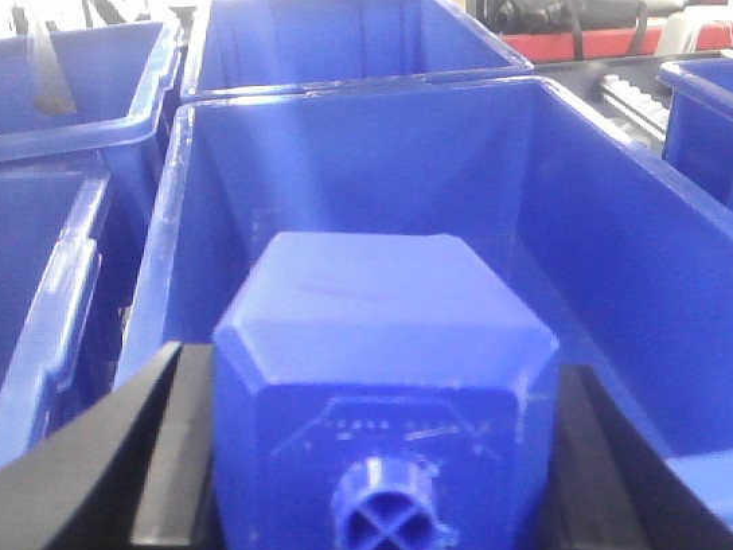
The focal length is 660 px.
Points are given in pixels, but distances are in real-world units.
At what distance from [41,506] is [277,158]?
579mm

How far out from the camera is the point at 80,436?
8.3 cm

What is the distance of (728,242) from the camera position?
39.0 cm

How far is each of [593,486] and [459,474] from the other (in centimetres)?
1.8

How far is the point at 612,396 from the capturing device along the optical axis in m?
0.510

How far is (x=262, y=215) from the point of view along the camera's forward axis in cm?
65.4

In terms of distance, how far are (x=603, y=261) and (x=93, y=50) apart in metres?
0.617

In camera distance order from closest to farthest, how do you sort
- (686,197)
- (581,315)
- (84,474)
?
(84,474), (686,197), (581,315)

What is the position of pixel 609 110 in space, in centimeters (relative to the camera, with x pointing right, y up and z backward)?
(36.5, 24.6, -99.6)

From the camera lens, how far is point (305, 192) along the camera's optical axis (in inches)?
25.58

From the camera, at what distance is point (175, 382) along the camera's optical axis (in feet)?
0.342

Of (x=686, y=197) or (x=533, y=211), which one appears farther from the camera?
(x=533, y=211)

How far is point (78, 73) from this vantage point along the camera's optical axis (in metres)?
0.776

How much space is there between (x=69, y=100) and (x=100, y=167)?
0.316m

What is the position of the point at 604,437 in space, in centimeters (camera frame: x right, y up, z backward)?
(3.3, -2.3, -9.3)

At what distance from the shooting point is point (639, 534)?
0.075 m

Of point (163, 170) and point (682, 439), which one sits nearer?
point (682, 439)

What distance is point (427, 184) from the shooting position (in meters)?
0.665

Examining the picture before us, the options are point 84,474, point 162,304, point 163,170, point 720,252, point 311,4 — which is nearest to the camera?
point 84,474

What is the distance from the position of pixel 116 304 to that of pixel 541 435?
44.3 centimetres

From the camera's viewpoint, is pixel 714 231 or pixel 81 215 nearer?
pixel 714 231

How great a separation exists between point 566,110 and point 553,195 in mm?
78

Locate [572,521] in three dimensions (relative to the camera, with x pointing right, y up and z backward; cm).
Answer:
(2.3, -2.8, -7.7)
